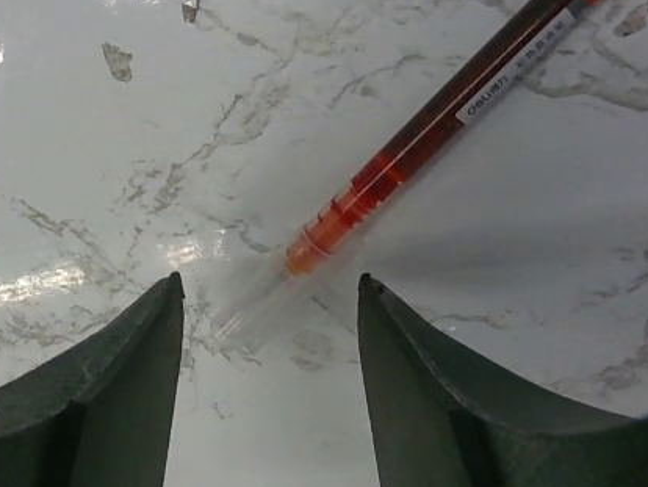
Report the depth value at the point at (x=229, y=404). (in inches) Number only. 7.2
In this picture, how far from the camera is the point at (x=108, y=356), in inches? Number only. 3.7
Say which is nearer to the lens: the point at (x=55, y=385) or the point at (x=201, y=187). point at (x=55, y=385)
